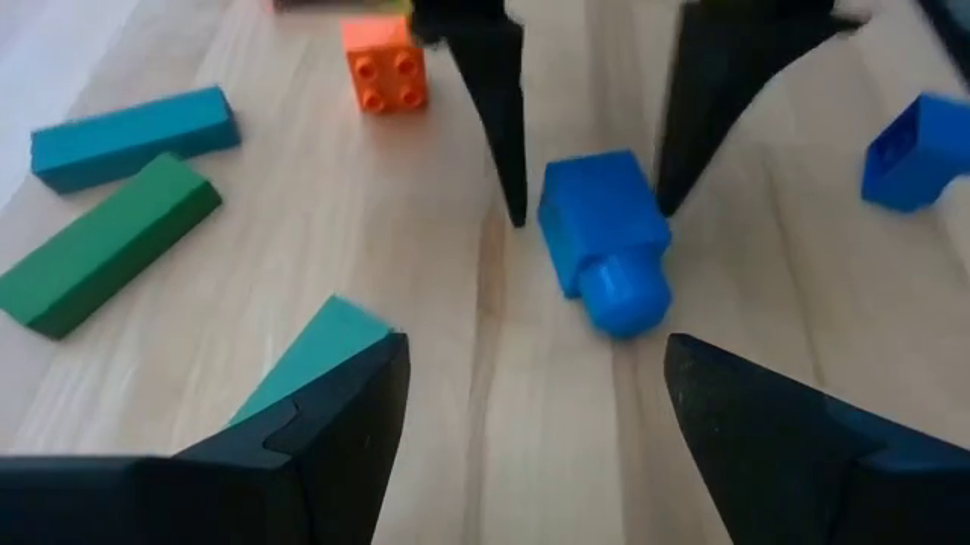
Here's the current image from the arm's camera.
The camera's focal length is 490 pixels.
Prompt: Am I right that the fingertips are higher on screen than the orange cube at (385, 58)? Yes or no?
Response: no

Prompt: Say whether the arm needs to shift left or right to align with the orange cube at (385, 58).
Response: left

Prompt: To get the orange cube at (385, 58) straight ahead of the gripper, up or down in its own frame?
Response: up

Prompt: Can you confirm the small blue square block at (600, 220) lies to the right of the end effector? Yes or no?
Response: yes

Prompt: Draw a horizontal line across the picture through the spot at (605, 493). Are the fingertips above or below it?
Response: above

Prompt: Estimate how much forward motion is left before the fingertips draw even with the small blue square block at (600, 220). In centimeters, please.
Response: 5.9 centimeters

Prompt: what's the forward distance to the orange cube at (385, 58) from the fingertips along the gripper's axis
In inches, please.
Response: 4.7 inches

